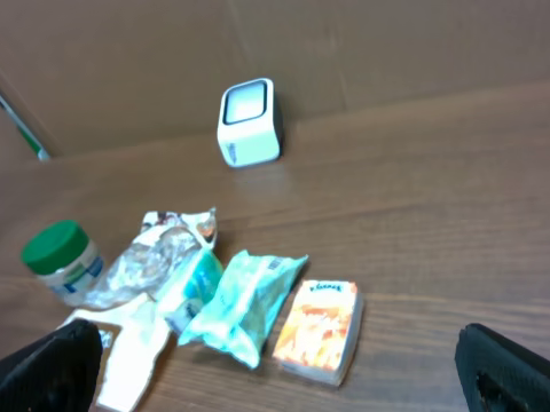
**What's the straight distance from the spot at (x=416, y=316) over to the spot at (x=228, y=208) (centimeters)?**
28.4

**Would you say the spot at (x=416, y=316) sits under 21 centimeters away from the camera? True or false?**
False.

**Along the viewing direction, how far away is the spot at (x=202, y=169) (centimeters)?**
61.8

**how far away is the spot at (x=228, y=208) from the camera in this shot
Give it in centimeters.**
49.9

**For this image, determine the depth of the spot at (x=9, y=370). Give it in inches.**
2.6

